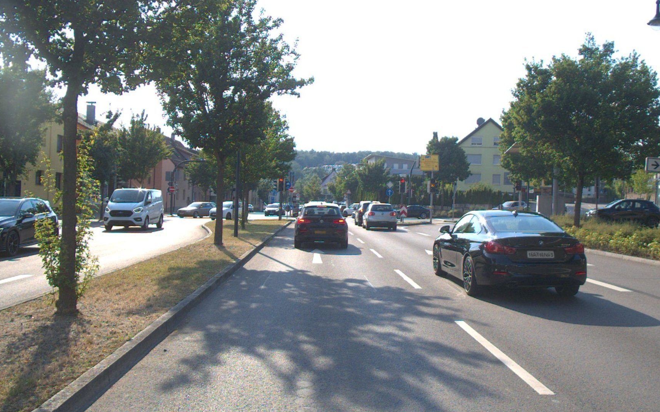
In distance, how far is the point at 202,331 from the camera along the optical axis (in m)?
7.30

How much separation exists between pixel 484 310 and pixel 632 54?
22.2 meters

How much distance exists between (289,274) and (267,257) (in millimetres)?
3568

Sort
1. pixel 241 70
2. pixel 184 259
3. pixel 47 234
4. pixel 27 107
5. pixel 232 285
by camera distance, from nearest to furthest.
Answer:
1. pixel 47 234
2. pixel 232 285
3. pixel 184 259
4. pixel 241 70
5. pixel 27 107

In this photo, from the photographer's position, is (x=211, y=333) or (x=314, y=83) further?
(x=314, y=83)

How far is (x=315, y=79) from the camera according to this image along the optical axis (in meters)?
18.5

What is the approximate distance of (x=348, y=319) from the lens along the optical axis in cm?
806

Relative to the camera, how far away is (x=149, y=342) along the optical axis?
621cm

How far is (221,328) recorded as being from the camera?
24.6 feet

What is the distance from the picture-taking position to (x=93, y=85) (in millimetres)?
6936

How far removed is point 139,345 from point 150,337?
210mm

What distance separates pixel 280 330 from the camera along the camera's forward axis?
7394 mm

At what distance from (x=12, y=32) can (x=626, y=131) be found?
2263 cm

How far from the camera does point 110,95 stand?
7892mm

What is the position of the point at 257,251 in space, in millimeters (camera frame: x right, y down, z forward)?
(-2117, 1276, 18180)

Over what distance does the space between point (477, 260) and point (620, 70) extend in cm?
1810

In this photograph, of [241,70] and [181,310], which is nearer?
[181,310]

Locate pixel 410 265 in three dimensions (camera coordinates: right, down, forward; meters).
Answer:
(1.94, 1.37, 14.88)

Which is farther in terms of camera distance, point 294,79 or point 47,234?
point 294,79

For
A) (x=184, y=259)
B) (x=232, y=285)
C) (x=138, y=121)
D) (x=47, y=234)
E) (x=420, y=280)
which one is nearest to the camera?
(x=47, y=234)

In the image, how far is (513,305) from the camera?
9.22 metres

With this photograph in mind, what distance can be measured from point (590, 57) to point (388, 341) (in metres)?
23.6

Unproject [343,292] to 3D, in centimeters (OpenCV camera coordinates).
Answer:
(22, 138, 1033)
